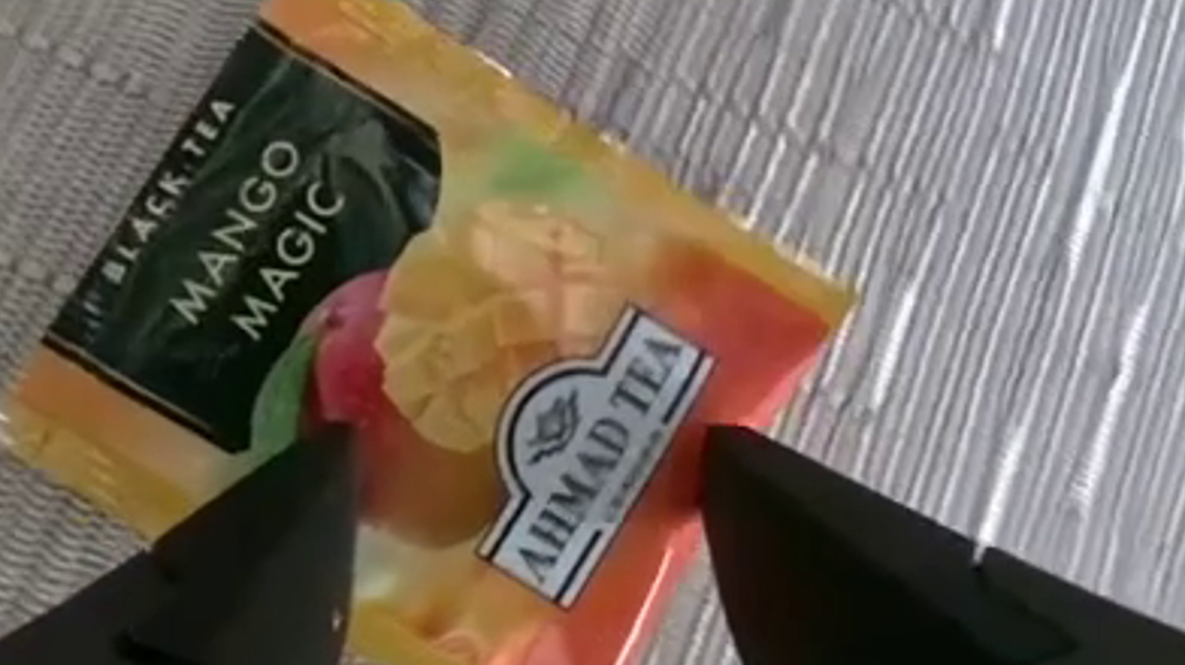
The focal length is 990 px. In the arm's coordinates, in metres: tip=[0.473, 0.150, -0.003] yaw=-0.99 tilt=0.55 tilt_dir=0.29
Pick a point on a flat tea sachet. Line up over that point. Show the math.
Flat tea sachet: at (409, 340)
Spot straight below the gripper: (546, 463)
Error right in the image ≈ -0.015 m
Error up in the image ≈ 0.013 m
Image right, in the arm's axes = (cos(yaw), sin(yaw)) = (cos(-0.99), sin(-0.99)) = (0.549, -0.836)
Image up, in the arm's axes = (-sin(yaw), cos(yaw)) = (0.836, 0.549)
Move = error right × image right + error up × image up = -0.015 × (0.549, -0.836) + 0.013 × (0.836, 0.549) = (0.003, 0.020) m
Target = tip + move = (0.473, 0.150) + (0.003, 0.020) = (0.476, 0.170) m
Length of the move = √(0.003² + 0.020²) = 0.02022 m
Already lined up (within 0.02 m)? 0.02022 ≥ 0.02, so no
